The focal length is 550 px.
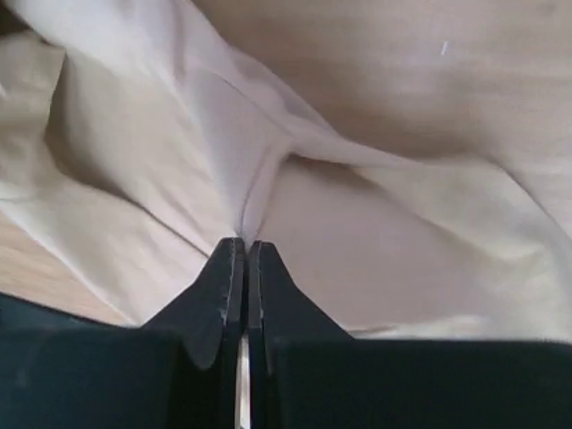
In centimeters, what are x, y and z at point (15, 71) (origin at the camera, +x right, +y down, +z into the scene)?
(-17.4, -9.2, 33.7)

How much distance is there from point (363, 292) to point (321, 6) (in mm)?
168

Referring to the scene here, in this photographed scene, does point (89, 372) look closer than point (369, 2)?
Yes

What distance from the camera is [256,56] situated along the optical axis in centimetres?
33.5

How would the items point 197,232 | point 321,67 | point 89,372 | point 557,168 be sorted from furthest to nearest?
point 197,232, point 321,67, point 557,168, point 89,372

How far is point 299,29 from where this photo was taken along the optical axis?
0.322 meters

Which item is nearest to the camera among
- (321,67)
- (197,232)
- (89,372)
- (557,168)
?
(89,372)

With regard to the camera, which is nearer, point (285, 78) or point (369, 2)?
point (369, 2)

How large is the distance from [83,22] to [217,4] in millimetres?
84

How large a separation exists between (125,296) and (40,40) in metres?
0.188

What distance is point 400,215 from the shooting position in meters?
0.315

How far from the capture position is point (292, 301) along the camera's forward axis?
0.100 metres

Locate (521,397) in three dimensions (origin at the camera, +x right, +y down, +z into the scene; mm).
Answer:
(14, 11, 34)

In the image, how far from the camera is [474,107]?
0.983 feet

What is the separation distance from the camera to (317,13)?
1.036 feet

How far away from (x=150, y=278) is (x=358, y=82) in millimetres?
197

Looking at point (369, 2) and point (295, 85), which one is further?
point (295, 85)

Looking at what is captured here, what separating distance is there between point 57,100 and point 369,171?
0.220m

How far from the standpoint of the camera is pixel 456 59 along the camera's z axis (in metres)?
0.297

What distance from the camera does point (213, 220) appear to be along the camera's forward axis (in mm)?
351

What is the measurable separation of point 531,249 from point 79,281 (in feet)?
1.078

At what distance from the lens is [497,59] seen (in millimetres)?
290

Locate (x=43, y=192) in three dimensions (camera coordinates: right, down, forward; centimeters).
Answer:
(-16.7, -1.5, 36.5)
